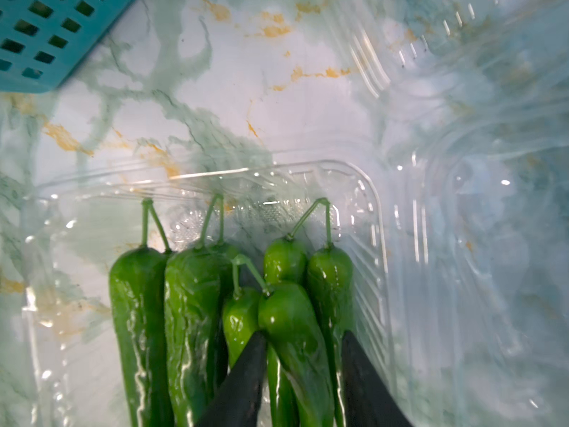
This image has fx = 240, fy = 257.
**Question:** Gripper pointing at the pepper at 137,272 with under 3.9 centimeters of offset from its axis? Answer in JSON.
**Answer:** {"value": false}

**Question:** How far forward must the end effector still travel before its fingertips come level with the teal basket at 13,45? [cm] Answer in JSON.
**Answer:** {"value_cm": 7.3}

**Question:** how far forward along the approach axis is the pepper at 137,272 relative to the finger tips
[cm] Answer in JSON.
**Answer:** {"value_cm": 1.7}

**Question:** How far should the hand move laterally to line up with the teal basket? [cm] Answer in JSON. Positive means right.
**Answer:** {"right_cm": -13.8}

